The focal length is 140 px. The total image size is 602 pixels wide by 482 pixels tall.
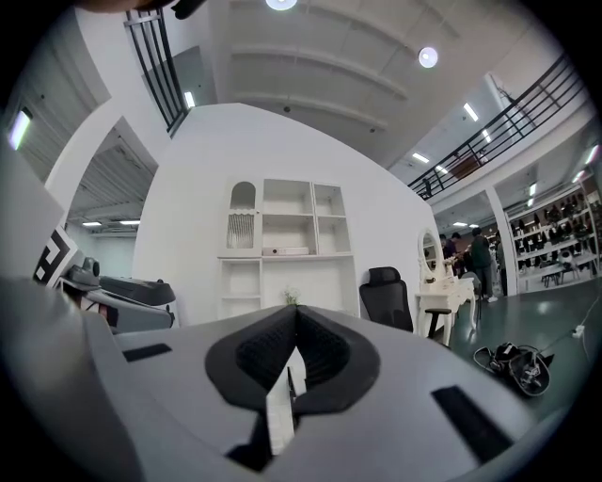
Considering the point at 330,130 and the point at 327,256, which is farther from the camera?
the point at 330,130

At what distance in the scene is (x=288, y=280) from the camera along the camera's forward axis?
1.16 m

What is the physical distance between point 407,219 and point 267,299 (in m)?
2.01

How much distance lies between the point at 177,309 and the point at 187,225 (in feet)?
2.29

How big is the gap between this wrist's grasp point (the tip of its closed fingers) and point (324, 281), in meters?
1.19

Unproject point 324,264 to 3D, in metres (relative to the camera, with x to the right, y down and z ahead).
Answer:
(0.222, 0.240, 1.273)

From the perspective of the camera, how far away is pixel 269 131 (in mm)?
1559

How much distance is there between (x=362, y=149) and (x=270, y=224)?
533.6 cm

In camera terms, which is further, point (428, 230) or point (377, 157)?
point (377, 157)

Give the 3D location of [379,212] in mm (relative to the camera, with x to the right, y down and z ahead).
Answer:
(960, -311, 1587)

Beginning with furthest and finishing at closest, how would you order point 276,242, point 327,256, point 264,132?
point 264,132
point 276,242
point 327,256

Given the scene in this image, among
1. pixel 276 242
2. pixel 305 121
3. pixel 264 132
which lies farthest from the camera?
pixel 305 121

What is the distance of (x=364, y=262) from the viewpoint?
134.5cm

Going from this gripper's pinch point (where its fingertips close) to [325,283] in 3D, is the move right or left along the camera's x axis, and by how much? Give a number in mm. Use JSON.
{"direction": "right", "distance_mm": 233}

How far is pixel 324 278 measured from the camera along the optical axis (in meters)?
1.24

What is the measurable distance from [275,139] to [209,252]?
1478mm

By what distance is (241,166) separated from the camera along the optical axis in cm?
131.4

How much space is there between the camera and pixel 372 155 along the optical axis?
4.75 meters

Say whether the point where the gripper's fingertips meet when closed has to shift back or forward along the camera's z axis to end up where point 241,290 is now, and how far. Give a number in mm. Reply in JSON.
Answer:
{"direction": "forward", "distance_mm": 949}

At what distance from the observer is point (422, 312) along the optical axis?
1.29 meters

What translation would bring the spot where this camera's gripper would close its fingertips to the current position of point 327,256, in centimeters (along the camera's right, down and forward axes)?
(21.0, 8.7, 93.7)

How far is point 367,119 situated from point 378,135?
78.5 centimetres

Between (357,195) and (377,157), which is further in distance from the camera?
(377,157)

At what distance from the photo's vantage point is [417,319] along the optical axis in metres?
1.33

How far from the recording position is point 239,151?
4.475ft

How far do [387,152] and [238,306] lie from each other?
612.1 centimetres

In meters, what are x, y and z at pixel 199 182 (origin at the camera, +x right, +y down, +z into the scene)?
(-0.978, -0.541, 1.162)
